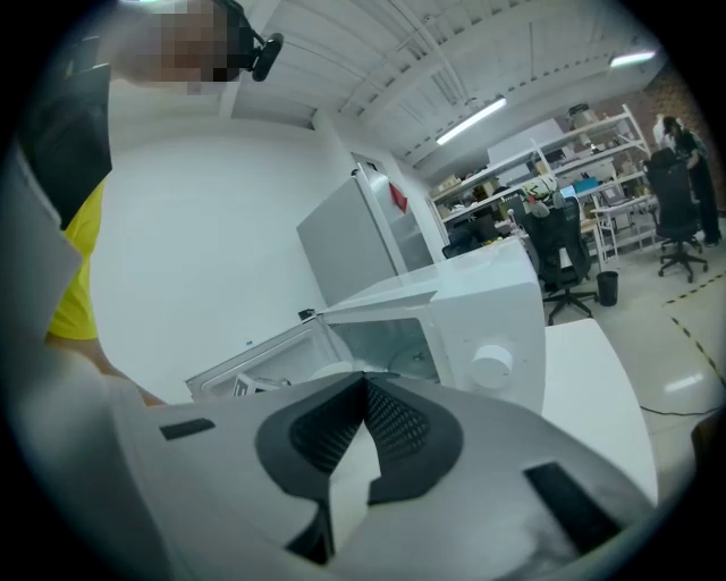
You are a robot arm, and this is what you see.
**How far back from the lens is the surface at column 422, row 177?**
308.2 centimeters

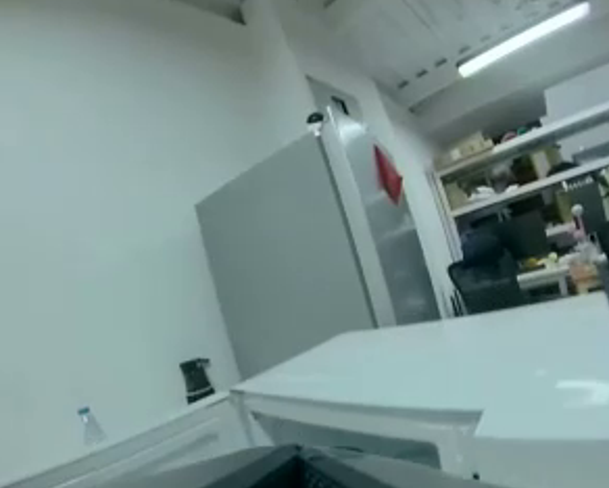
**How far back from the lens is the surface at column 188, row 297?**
101.5 centimeters

